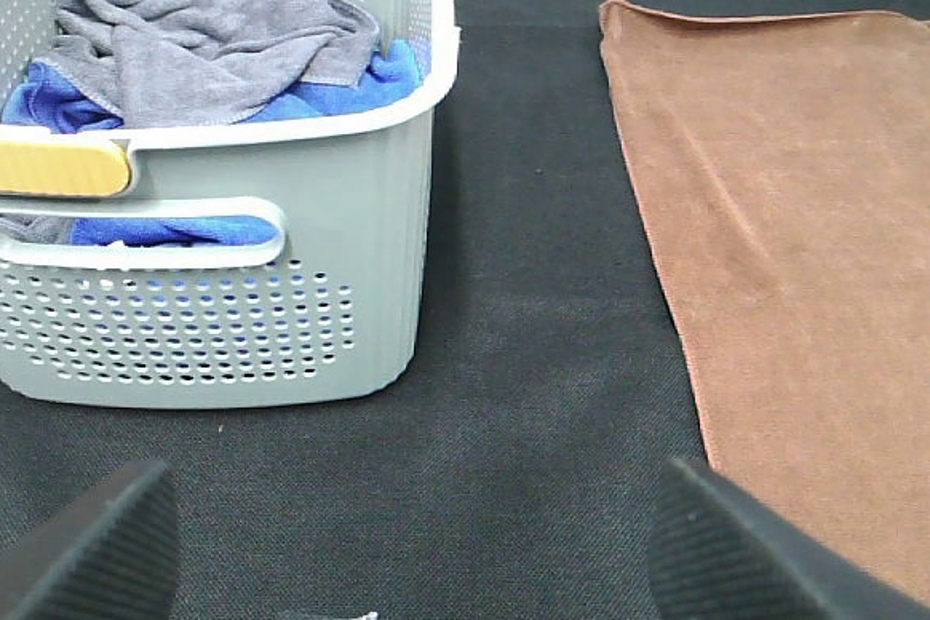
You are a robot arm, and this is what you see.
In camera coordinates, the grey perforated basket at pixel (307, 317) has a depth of 37 centimeters.
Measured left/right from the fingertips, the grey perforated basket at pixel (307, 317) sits 5 centimeters left.
